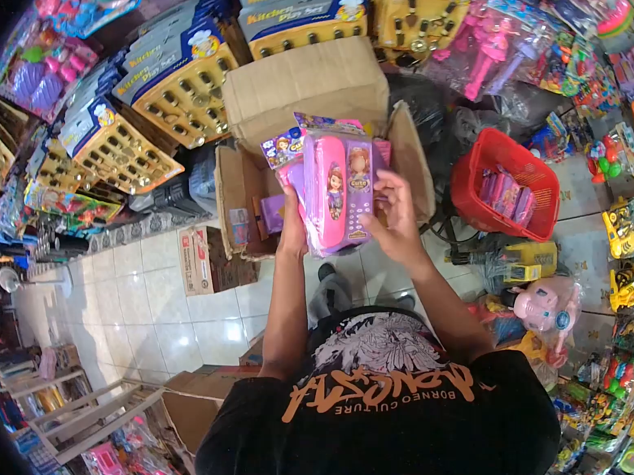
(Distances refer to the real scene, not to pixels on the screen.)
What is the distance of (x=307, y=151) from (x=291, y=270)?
19.8 centimetres

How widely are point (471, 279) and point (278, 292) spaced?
1.382 metres

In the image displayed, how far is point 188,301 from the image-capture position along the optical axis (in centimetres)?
151.4

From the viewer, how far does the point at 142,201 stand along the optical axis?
3.953ft

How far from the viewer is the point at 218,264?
1.002 metres

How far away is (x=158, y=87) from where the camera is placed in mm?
441

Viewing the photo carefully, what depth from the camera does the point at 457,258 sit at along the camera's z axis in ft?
4.183

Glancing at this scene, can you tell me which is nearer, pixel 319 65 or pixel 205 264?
pixel 319 65

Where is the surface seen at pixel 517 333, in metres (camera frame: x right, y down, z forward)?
(1.052, 0.525, 0.945)

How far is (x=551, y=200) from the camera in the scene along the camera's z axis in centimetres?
62.1

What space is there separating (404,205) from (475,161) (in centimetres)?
48.5

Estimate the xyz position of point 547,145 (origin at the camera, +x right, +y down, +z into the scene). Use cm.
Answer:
(117.0, -48.4, 80.6)

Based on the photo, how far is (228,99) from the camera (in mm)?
521

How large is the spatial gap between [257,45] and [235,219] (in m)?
0.437

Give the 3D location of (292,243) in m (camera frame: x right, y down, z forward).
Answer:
(-0.040, 0.009, 0.413)

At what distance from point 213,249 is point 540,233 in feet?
4.314

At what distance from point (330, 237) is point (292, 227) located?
7.3 centimetres

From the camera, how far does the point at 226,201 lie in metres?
0.555

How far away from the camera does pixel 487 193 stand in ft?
2.441
